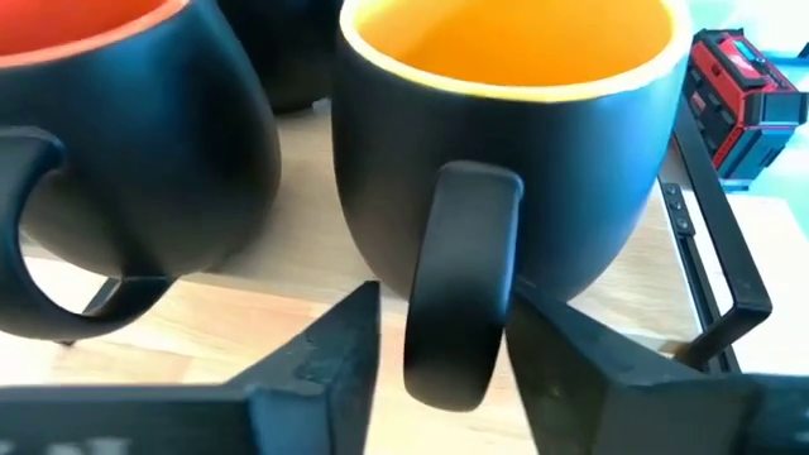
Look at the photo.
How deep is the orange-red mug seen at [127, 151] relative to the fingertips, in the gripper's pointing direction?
26 mm.
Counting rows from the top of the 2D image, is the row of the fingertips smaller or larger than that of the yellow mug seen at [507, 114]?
Larger.
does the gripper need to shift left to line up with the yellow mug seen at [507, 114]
No.
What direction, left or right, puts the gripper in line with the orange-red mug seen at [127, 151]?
Left.
